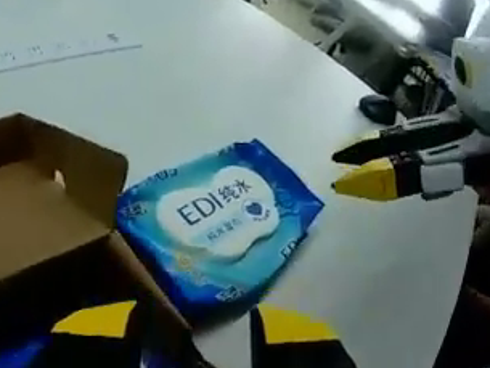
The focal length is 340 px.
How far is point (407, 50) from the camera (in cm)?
71.9
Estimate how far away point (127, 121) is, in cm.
36.3
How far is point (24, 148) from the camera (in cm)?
25.9
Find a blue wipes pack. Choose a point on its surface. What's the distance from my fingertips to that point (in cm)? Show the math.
Where the fingertips would meet: at (190, 280), depth ≈ 12.4 cm
Blue wipes pack: at (219, 222), depth ≈ 25.2 cm
Ahead = object depth - fingertip depth = 25.2 - 12.4 = 12.8 cm
Right of the fingertips ≈ 1.9 cm
Down from the fingertips ≈ 0.4 cm
Distance = sqrt(ahead^2 + right^2 + down^2) = sqrt(12.8^2 + 1.9^2 + 0.4^2) = 12.9 cm
